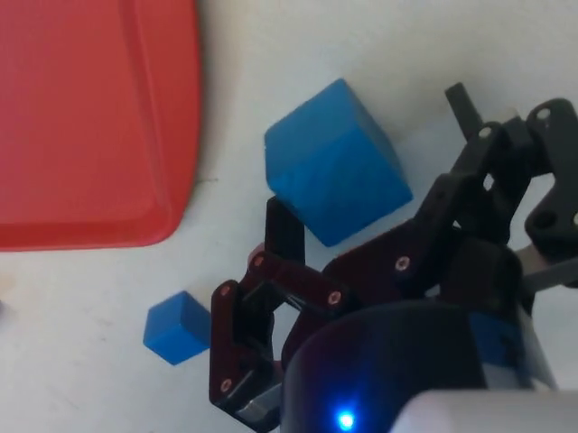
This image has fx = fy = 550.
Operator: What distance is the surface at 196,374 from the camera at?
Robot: about 39.9 cm
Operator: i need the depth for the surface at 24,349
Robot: about 37.4 cm
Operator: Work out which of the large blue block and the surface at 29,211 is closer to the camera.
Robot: the large blue block
